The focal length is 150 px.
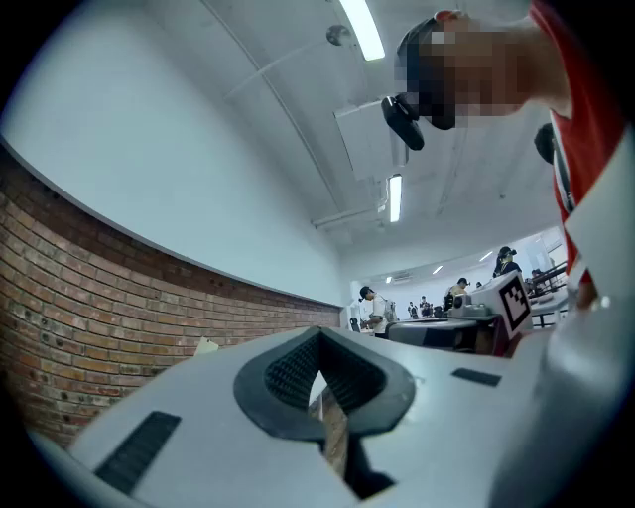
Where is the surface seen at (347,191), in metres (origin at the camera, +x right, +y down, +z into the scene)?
(0.597, -1.237, 2.755)

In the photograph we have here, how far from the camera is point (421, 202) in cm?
303.4

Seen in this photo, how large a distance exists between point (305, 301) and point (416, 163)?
9.844 feet

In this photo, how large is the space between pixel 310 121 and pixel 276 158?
2.254 feet

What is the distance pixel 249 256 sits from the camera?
1.162 m

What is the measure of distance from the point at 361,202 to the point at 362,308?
2.939 metres

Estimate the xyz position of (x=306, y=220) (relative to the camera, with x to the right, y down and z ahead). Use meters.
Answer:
(-0.184, -0.585, 2.478)

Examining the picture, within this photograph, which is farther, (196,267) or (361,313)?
(361,313)

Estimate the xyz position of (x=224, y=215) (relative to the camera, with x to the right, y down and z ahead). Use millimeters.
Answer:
(-684, -295, 992)

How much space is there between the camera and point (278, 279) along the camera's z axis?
4.780ft

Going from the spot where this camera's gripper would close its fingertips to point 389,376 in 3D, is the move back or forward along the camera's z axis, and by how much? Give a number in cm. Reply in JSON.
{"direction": "back", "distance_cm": 6.4}

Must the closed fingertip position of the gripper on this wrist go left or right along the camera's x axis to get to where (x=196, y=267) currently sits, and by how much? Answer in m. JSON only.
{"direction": "left", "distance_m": 0.816}

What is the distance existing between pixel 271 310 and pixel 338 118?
2.054 m

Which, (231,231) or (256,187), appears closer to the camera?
(231,231)

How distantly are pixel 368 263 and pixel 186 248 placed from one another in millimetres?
3741

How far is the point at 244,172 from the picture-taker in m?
1.254

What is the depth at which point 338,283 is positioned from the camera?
357.2cm

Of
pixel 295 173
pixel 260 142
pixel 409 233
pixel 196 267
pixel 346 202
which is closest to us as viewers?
pixel 196 267

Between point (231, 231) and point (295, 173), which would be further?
point (295, 173)

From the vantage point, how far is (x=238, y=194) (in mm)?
1151

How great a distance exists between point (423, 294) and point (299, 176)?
14.799 ft

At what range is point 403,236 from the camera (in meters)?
3.629

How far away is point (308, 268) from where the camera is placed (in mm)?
2155

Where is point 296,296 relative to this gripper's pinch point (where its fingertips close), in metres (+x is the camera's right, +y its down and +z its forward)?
(-0.261, 0.443, 1.666)

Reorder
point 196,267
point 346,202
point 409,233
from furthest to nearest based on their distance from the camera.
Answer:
point 409,233 → point 346,202 → point 196,267

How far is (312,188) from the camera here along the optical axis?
8.038ft

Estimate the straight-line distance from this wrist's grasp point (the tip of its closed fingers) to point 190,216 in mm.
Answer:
1034
